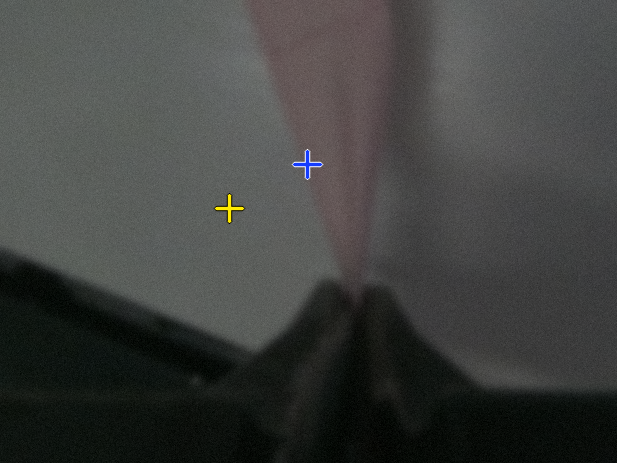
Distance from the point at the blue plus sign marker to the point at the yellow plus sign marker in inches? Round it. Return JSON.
{"estimate_in": 2}
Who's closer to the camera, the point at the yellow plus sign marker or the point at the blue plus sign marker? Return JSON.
{"estimate": "point at the blue plus sign marker"}
